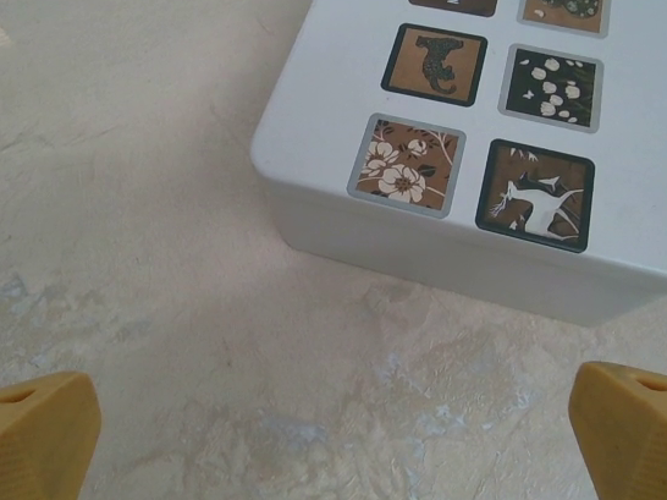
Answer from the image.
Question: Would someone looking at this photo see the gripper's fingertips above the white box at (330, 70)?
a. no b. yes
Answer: a

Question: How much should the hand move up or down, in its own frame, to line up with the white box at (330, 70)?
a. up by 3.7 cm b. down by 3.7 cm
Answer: a

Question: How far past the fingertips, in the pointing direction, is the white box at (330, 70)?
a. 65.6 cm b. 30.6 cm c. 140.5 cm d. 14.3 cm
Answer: d

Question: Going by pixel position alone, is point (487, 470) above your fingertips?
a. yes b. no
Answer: b

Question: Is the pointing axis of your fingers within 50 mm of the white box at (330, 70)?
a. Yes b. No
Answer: a

